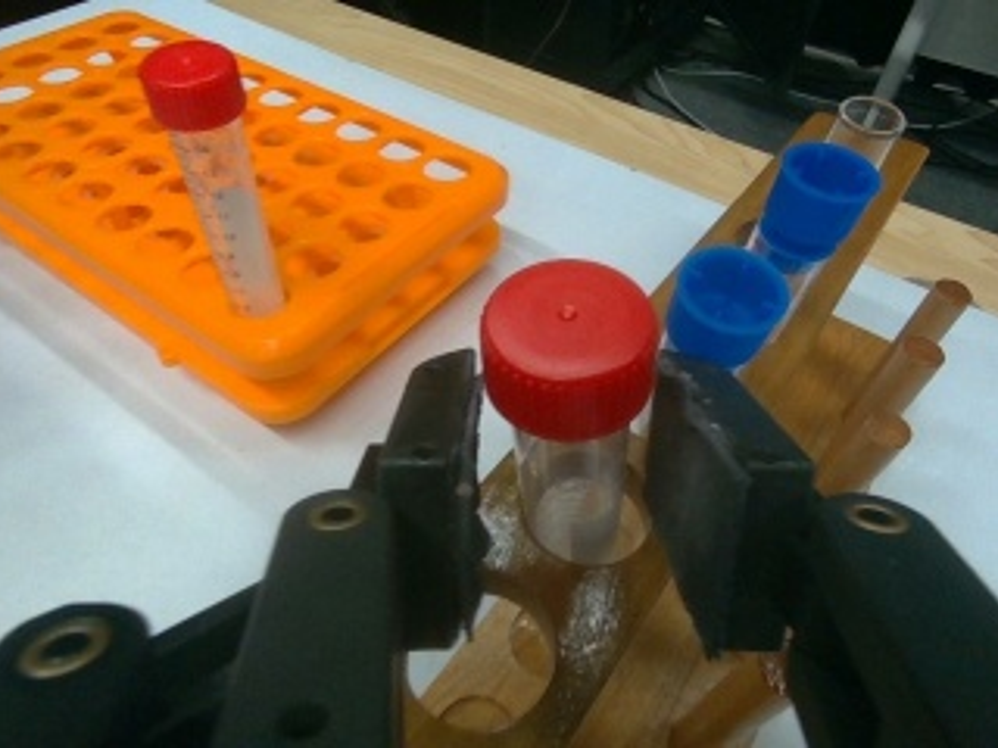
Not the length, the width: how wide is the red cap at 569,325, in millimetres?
17 mm

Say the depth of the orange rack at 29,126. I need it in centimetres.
26.2 cm

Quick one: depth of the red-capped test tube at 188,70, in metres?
0.144 m

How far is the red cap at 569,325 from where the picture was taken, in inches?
2.6 in

